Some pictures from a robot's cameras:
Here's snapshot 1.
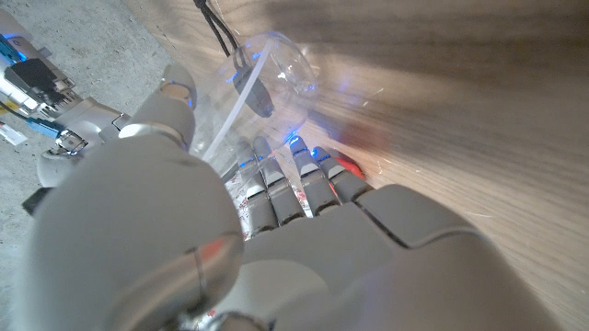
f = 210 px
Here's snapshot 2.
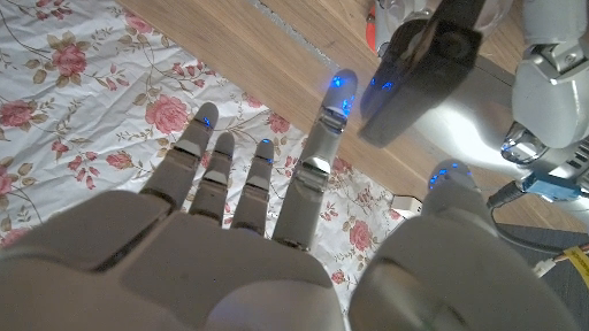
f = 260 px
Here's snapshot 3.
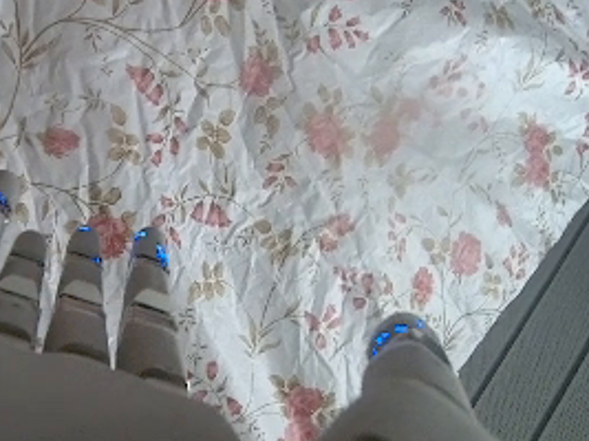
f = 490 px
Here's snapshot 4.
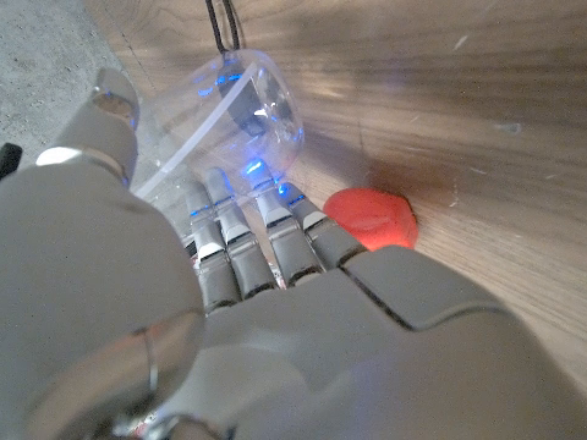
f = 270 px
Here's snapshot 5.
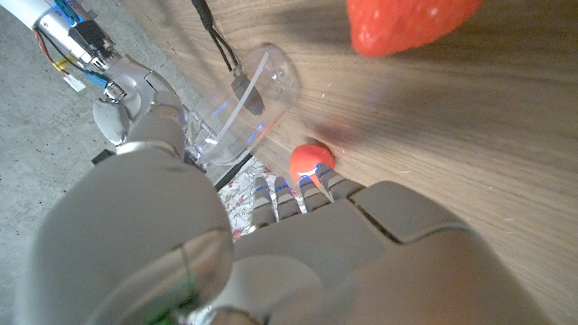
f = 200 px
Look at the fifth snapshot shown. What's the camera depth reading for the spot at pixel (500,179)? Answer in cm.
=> Approx. 11.7 centimeters.
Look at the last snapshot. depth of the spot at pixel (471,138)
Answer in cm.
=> Approx. 11.3 centimeters.
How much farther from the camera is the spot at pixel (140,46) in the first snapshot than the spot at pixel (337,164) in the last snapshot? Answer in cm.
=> 40.1 centimeters.
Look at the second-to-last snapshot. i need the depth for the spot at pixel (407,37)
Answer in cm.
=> Approx. 12.3 centimeters.
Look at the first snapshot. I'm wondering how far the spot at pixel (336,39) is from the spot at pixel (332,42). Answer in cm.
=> Approx. 0.4 centimeters.
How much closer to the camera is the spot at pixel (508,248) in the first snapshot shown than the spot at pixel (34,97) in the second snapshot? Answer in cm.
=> 29.7 centimeters.
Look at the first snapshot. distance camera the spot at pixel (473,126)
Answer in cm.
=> Approx. 9.2 centimeters.
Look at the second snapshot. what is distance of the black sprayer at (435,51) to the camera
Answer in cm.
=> Approx. 7.8 centimeters.
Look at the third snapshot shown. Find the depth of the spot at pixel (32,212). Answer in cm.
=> Approx. 50.5 centimeters.
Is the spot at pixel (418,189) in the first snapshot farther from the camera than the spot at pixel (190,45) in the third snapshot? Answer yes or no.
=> No.
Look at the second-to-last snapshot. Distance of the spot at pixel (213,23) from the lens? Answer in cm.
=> Approx. 20.4 centimeters.
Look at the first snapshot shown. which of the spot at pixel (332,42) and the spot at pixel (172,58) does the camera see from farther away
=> The spot at pixel (172,58).
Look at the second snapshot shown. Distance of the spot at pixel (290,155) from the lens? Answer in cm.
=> Approx. 66.5 centimeters.
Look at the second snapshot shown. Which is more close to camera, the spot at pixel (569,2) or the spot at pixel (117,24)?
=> The spot at pixel (569,2).
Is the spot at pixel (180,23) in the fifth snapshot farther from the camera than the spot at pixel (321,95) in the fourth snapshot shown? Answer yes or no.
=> Yes.
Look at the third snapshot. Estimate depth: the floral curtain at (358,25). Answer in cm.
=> Approx. 71.0 centimeters.
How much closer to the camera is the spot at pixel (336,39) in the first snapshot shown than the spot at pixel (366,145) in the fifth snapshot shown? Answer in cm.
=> 8.2 centimeters.
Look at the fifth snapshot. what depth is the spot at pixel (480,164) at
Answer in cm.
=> Approx. 12.0 centimeters.
